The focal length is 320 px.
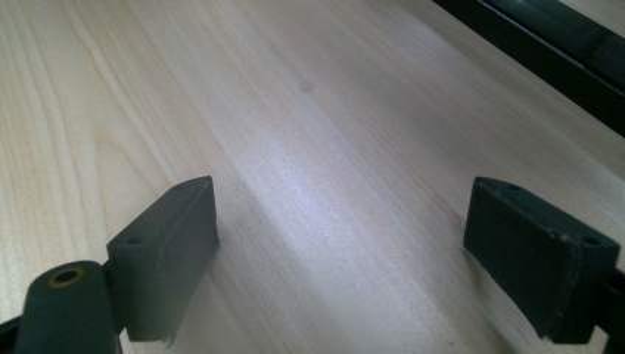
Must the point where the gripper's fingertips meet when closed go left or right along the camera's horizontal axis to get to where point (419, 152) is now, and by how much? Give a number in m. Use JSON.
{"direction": "right", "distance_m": 0.030}

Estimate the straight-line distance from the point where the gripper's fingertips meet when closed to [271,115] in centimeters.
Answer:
4.2

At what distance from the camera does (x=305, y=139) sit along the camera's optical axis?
4.78 inches

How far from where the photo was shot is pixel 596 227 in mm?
102

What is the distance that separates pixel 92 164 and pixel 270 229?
0.07 m

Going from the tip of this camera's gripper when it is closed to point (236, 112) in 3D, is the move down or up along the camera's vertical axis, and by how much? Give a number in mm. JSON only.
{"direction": "up", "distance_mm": 32}

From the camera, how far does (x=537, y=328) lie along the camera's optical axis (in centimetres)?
6.6

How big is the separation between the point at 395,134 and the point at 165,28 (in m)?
0.12

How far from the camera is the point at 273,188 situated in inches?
4.41

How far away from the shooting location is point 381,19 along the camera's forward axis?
15.3cm

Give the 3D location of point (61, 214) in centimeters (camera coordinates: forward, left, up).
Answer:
(10.9, 8.6, -1.3)

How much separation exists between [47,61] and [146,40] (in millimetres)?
44

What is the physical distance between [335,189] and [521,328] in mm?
67

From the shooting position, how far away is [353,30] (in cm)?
15.0

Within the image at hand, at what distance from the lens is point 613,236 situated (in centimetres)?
10.1

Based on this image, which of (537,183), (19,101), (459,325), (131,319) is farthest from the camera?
(19,101)

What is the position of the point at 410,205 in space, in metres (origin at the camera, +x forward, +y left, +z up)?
(0.107, -0.033, -0.010)

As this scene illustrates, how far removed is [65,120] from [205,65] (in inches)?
2.37

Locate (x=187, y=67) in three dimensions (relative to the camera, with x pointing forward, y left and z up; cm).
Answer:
(14.2, 5.5, 4.9)

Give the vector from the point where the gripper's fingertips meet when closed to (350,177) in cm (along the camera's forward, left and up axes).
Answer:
(0.1, -0.5, 0.6)

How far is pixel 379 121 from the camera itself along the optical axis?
0.12m

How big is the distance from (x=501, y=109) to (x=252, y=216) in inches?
4.11

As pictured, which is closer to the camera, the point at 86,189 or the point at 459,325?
the point at 459,325

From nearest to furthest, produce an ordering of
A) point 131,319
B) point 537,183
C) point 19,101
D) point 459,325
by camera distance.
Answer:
point 131,319
point 459,325
point 537,183
point 19,101

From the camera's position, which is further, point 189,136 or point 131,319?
point 189,136

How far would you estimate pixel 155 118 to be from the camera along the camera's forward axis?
5.04 inches

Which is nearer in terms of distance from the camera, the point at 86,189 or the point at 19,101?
the point at 86,189
